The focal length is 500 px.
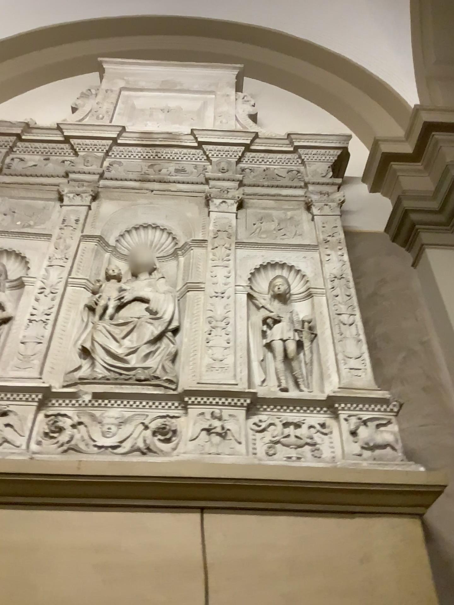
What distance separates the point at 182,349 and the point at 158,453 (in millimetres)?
487

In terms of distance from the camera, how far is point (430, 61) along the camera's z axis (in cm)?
337

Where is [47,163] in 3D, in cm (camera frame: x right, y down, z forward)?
(-106, -81, 295)

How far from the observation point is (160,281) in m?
2.45

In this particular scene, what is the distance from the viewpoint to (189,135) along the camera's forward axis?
3102 mm

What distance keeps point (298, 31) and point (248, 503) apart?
3425 millimetres

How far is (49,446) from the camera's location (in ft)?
5.89

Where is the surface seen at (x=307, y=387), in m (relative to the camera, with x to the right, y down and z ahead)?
(0.33, 0.36, 2.12)

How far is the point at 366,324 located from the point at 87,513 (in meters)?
1.56

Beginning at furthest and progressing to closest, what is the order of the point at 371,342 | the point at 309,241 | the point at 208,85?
the point at 208,85, the point at 309,241, the point at 371,342

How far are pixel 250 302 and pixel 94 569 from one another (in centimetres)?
128

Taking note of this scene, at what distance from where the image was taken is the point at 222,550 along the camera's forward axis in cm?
158

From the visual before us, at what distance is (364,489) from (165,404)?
0.77 m

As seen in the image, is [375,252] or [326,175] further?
[326,175]

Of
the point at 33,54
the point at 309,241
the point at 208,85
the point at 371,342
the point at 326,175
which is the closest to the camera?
the point at 371,342

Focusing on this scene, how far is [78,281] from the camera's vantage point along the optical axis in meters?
2.39

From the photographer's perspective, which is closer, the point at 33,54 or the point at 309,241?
the point at 309,241

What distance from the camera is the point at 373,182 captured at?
313 cm

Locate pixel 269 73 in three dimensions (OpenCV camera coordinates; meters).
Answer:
(0.33, -1.79, 3.96)

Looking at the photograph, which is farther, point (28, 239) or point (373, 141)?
point (373, 141)

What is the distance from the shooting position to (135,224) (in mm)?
2715

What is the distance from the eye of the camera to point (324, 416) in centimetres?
193

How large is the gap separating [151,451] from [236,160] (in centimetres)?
187
